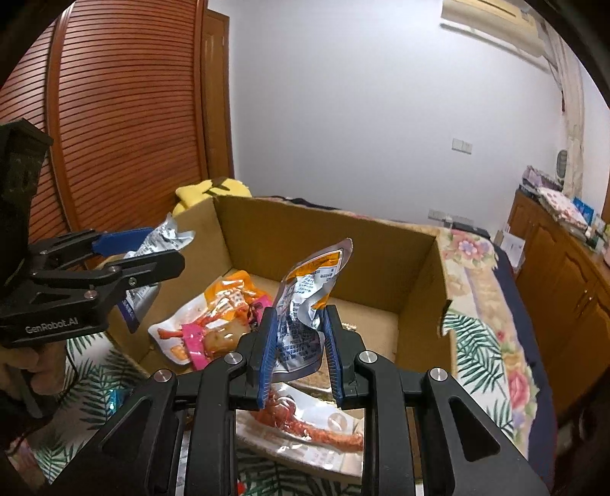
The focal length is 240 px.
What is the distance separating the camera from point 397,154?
1.577 meters

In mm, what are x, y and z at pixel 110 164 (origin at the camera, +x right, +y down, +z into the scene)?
(-651, -305, 573)

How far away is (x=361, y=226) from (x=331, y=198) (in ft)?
5.882

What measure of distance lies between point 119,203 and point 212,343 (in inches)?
29.98

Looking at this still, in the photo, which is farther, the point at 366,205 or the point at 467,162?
the point at 366,205

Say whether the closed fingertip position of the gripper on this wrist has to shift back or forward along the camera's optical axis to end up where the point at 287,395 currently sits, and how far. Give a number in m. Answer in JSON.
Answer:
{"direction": "forward", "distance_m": 0.050}

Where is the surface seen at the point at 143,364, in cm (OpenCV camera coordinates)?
(-18.7, 13.3, 21.3)

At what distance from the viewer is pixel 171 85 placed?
0.690 meters

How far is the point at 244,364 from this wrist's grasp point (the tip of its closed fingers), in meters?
0.059

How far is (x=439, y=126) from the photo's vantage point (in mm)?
1326

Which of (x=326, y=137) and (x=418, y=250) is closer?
(x=418, y=250)

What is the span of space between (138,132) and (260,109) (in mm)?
1378

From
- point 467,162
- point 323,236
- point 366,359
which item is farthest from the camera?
point 467,162

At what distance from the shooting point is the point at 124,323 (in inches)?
7.83

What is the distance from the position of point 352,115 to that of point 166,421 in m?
1.899

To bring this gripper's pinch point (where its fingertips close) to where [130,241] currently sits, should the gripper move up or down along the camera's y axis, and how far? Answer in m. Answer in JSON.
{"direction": "up", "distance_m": 0.046}

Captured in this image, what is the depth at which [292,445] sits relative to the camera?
152 mm

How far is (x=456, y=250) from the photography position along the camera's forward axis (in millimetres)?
903

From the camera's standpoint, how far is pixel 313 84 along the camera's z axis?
58.54 inches

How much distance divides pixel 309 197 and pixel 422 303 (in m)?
1.922

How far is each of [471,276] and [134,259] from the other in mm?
1026

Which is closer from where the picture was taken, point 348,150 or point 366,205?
point 348,150

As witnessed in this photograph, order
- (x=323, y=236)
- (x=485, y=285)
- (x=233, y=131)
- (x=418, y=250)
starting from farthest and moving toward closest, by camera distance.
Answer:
1. (x=233, y=131)
2. (x=485, y=285)
3. (x=323, y=236)
4. (x=418, y=250)

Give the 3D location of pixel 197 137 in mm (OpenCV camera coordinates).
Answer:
(-479, -546, 941)

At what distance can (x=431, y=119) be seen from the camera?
4.340ft

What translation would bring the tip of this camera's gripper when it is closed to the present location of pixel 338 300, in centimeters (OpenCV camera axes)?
(5.3, 2.8, 18.8)

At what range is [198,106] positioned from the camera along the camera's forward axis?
0.868 meters
